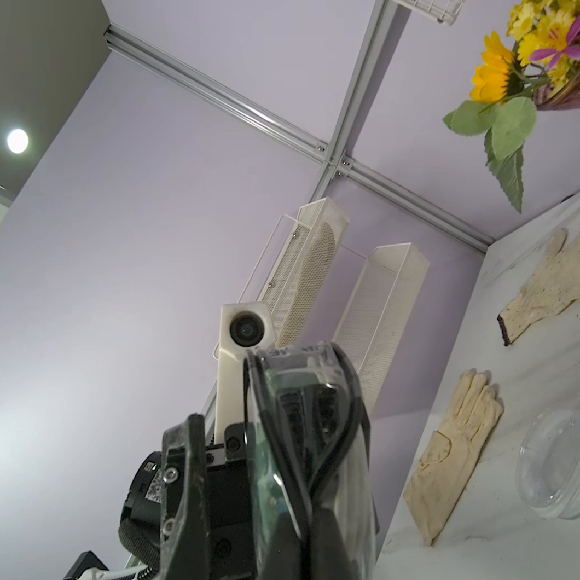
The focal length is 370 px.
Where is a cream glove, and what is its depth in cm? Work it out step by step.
Position in the image: (441, 475)
Edge pixels: (416, 524), (486, 384)
Size in pixels = √((486 - 416)² + (524 - 384)²) = 157 px
Actual size ≈ 23.5 cm
Depth = focal length × actual size / size in pixels = 370 × 23.5 / 157 = 55.4 cm
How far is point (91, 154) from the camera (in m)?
0.774
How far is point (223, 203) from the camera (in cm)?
78.7
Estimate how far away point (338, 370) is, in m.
0.127
